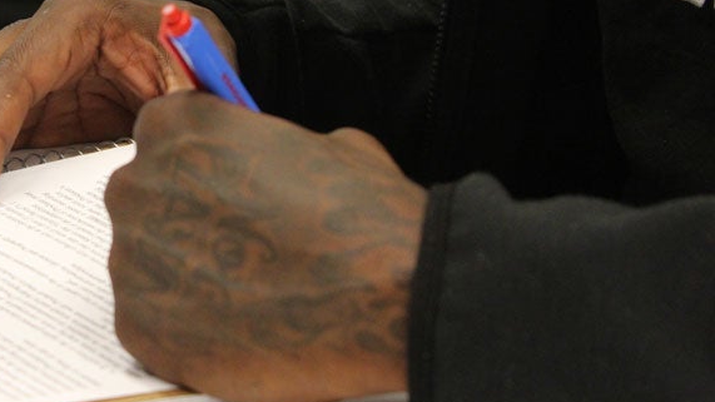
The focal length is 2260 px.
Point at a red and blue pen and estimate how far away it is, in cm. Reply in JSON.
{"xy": [200, 56], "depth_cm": 72.1}
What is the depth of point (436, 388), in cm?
69.0
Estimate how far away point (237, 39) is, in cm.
94.7
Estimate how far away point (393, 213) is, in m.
0.707
